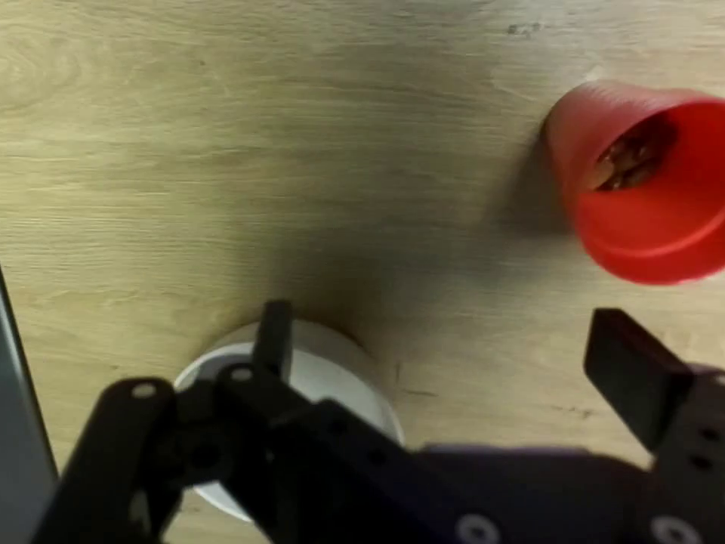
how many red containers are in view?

There is one red container.

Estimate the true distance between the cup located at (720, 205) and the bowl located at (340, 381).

194 mm.

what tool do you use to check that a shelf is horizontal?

A spirit level

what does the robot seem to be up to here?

It looks like it's handling the containers on the table, maybe to pick one up or move the contents, but one frame doesn't settle it.

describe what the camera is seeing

A black gripper is over a wood-grain surface with a red cup holding some small brown items, a white round container partly hidden by the gripper, and a dark grey object at the left edge.

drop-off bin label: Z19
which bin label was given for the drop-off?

The drop-off bin label is Z19.

